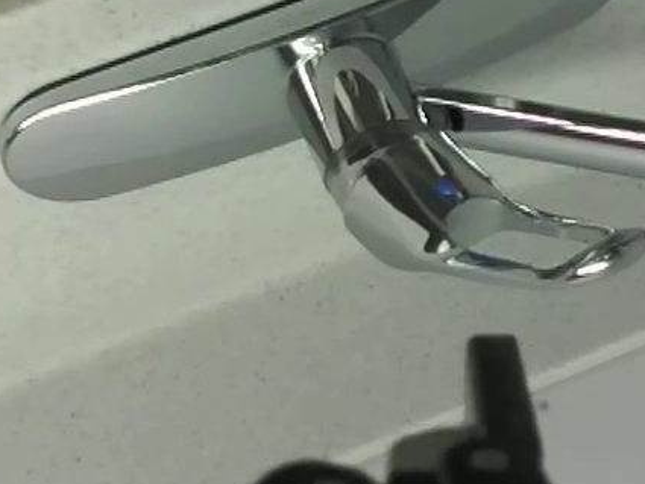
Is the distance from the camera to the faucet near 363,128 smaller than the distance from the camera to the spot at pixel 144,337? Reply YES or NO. YES
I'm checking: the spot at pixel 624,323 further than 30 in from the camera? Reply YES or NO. NO
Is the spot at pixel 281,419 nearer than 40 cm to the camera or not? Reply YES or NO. NO
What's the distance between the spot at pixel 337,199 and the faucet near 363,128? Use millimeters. 27 mm
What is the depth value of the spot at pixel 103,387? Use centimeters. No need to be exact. 53 cm
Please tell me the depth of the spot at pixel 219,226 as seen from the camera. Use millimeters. 502 mm
